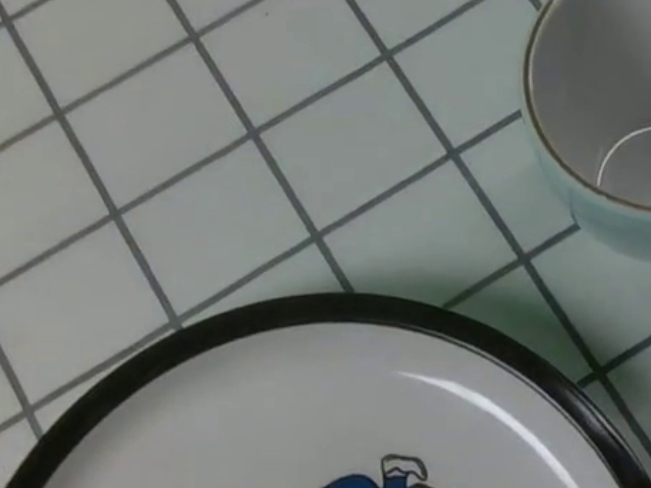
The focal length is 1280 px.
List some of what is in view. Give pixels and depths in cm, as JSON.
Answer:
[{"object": "cartoon plate", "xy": [205, 437], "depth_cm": 36.2}]

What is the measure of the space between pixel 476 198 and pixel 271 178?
63mm

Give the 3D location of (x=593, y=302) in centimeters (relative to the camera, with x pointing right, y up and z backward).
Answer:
(7.6, -1.7, -36.3)

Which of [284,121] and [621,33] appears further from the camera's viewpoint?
[284,121]

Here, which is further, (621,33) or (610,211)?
(621,33)

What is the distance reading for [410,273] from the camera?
0.38 metres

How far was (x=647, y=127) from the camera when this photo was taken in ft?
1.22

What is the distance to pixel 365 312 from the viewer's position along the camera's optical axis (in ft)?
1.15

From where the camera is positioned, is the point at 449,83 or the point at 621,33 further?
the point at 449,83

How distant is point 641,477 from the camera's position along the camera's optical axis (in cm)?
32.1

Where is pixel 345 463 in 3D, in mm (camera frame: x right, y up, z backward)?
(5, -60, -353)

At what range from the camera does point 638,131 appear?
373mm

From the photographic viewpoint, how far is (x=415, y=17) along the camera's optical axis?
0.41 meters

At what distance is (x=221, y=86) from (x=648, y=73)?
0.13 m

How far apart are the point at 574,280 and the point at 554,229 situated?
17 mm

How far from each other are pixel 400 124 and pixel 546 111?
77 mm

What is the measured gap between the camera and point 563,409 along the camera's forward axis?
33.1 centimetres

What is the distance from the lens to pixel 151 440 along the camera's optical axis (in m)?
0.36
